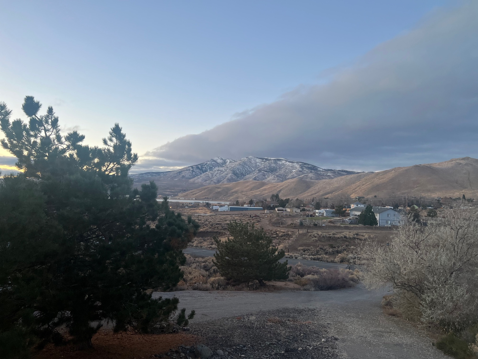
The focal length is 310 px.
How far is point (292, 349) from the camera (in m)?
8.562
